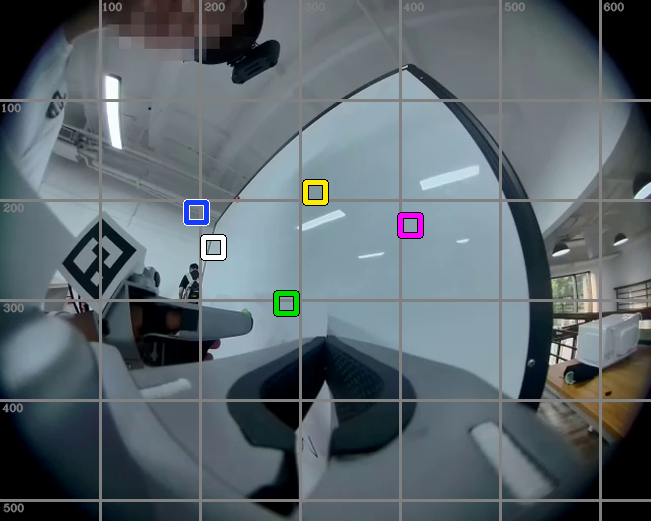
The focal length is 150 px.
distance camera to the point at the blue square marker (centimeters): 280.8
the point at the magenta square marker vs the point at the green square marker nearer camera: point at the magenta square marker
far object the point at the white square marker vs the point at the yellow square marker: point at the white square marker
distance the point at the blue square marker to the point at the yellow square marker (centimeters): 400.9
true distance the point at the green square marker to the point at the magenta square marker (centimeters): 17.8
